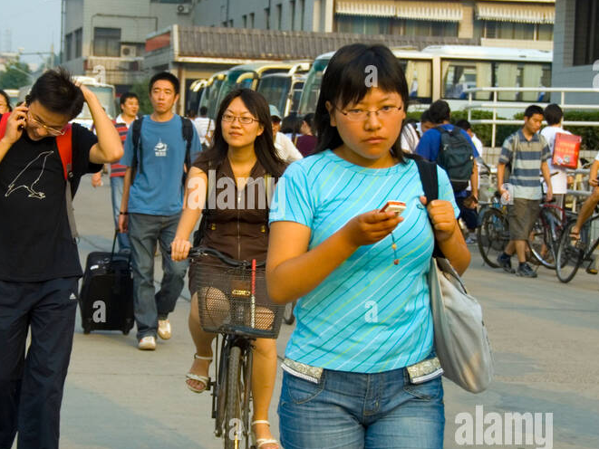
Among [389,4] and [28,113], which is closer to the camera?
[28,113]

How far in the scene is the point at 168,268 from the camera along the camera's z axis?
10.5 m

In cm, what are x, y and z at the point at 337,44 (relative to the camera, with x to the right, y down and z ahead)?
(151, -717, 5632)

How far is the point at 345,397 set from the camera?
3569 mm

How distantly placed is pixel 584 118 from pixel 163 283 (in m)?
15.7

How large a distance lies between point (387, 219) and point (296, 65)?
2939cm

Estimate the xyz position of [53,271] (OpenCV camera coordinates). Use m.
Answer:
(-1.07, 0.20, 6.07)

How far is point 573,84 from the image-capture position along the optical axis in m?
30.3

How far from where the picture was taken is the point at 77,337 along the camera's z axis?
11128 millimetres

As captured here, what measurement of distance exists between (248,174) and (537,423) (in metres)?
2.34

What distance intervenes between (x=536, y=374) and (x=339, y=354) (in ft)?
21.4

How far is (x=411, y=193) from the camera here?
12.0 ft

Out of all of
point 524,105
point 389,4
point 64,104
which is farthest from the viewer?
point 389,4

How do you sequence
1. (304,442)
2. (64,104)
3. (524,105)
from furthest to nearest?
(524,105)
(64,104)
(304,442)

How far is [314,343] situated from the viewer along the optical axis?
362 centimetres

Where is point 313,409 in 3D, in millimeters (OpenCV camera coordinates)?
(34, 472, 3587)

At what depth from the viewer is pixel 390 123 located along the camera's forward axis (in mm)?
3587

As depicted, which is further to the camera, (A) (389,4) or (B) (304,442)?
(A) (389,4)

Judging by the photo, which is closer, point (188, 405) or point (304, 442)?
point (304, 442)

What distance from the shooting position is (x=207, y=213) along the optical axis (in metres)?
7.39

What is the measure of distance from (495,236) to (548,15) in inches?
1783

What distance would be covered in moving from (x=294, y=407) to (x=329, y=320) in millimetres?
243

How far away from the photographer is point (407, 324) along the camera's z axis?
3.63 meters
